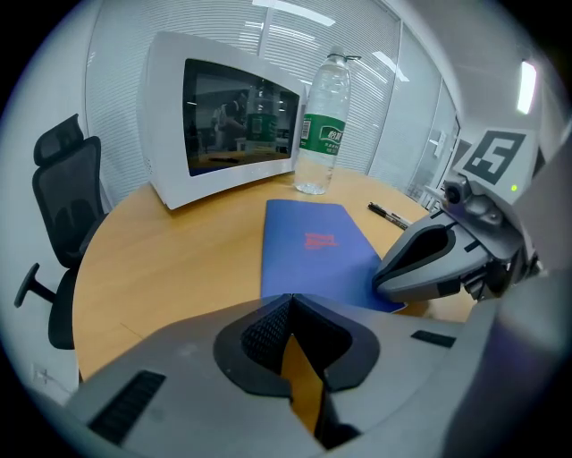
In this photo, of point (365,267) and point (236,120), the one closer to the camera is point (365,267).
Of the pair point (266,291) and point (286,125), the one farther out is point (286,125).
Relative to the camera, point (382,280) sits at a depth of 0.107 m.
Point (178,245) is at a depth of 0.136 m.
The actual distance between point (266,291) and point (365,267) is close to 0.121 m.
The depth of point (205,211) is 0.195 m.
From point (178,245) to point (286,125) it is 0.324 m.
